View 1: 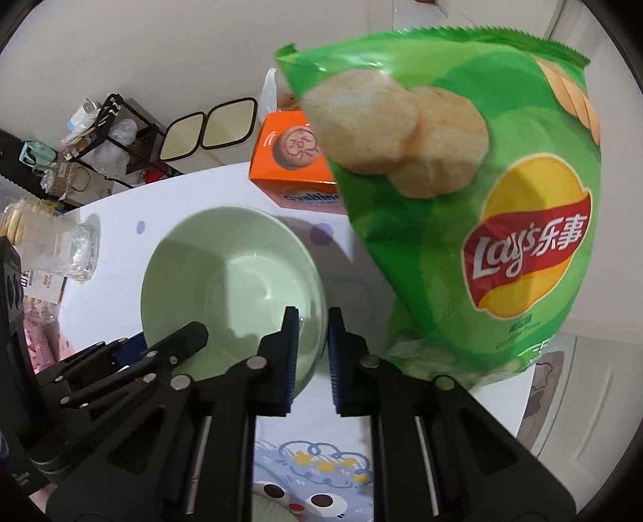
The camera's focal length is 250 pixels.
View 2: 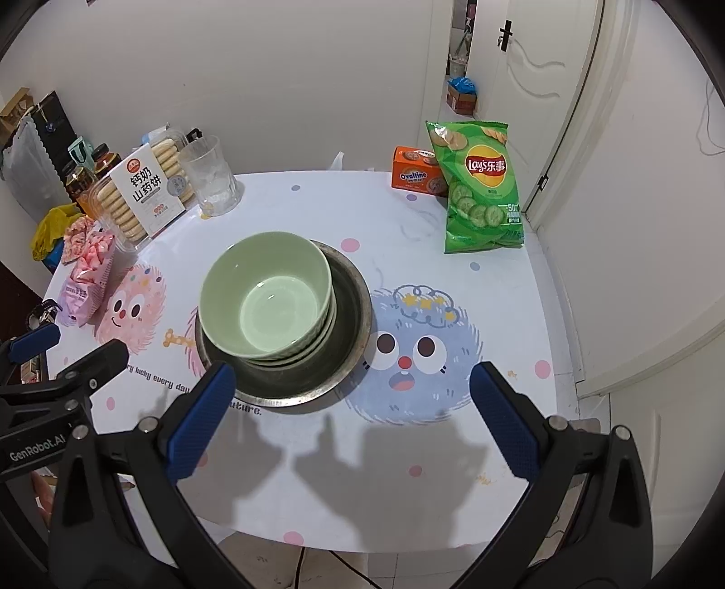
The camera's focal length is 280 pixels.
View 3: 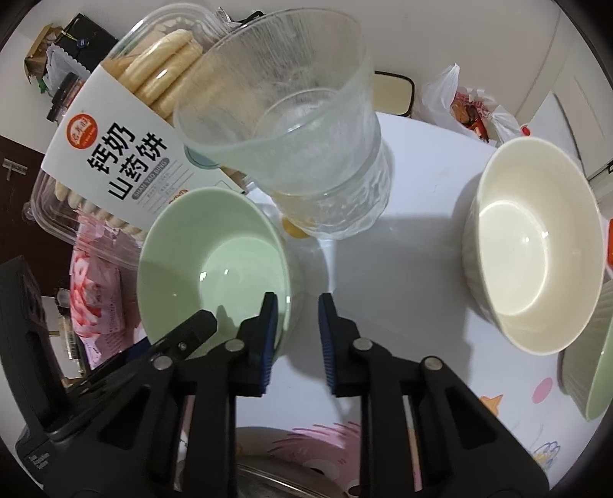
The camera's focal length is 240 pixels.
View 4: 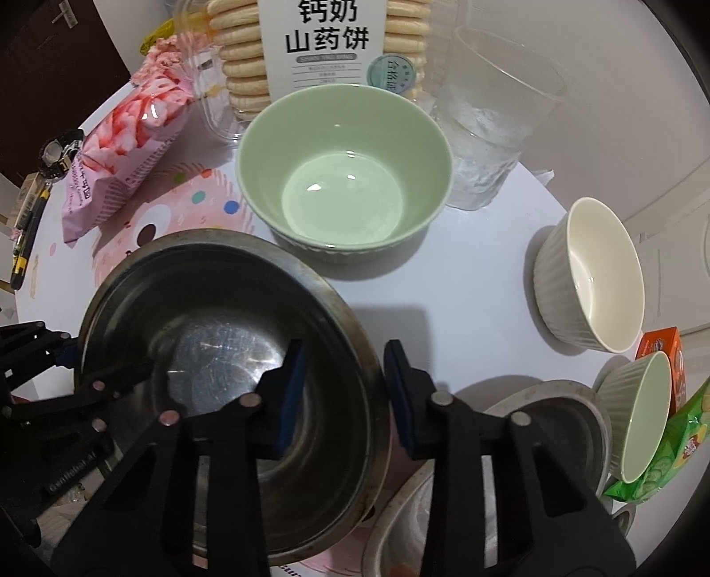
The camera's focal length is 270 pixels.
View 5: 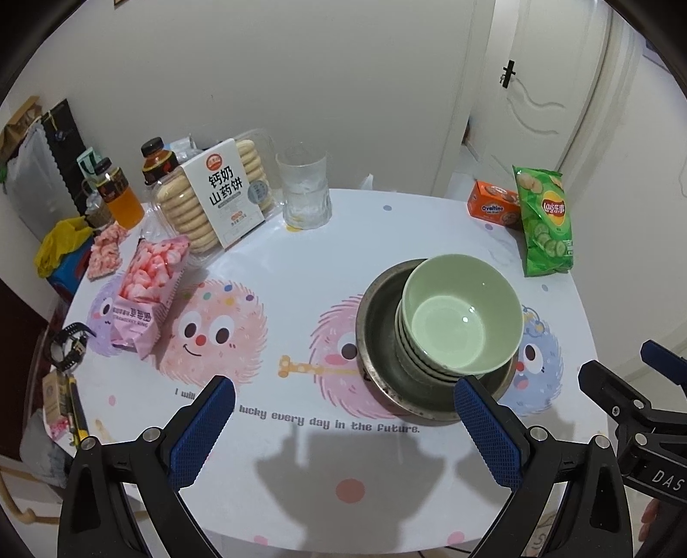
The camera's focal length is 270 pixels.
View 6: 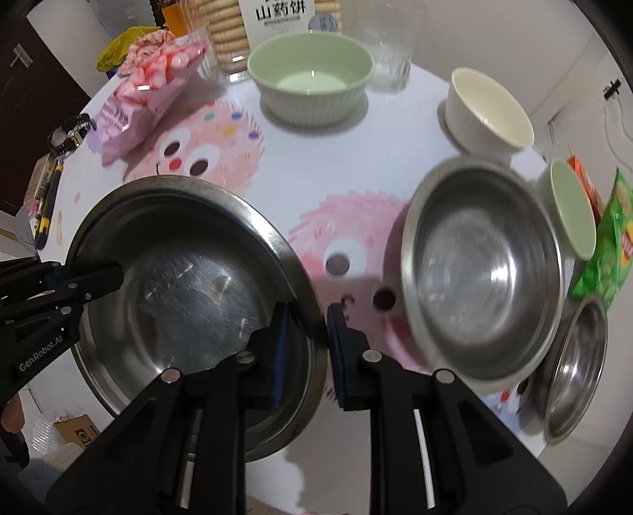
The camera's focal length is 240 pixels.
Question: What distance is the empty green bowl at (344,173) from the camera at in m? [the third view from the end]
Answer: I'd say 0.190 m.

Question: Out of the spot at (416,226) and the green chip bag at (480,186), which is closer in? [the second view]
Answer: Closer: the green chip bag at (480,186)

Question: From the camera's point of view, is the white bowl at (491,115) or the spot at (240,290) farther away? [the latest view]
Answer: The white bowl at (491,115).

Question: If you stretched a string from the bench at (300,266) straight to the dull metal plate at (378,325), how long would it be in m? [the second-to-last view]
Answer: roughly 0.150 m

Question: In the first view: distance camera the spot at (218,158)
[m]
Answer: It's roughly 0.851 m from the lens.

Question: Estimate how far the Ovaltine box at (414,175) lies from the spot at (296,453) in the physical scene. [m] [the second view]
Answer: approx 0.404 m

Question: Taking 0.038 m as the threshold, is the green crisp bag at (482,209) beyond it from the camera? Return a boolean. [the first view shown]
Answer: True

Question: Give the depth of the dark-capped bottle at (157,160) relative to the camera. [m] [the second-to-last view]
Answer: Around 0.324 m.

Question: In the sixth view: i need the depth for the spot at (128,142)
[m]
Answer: Looks like 0.184 m.

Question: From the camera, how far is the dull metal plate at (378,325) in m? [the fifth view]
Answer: Looks like 0.273 m.

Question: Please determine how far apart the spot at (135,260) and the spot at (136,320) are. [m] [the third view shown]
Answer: I get 0.070 m.

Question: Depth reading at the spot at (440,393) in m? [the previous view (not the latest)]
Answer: Depth: 0.248 m.

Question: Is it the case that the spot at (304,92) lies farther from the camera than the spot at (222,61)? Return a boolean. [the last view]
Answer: False

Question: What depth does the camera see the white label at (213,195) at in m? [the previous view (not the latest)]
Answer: It's roughly 0.327 m from the lens.

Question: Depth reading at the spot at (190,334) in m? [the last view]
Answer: Around 0.152 m.

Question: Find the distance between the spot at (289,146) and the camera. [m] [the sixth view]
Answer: Depth: 0.213 m.

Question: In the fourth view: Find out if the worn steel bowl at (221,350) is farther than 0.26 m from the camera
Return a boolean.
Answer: False

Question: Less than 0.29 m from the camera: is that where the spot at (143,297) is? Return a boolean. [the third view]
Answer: True

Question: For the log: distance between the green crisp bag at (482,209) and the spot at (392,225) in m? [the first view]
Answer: approx 0.027 m

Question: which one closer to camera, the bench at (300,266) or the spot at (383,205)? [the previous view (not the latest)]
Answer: The bench at (300,266) is the nearer one.

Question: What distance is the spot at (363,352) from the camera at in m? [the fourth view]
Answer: Roughly 0.107 m from the viewpoint.

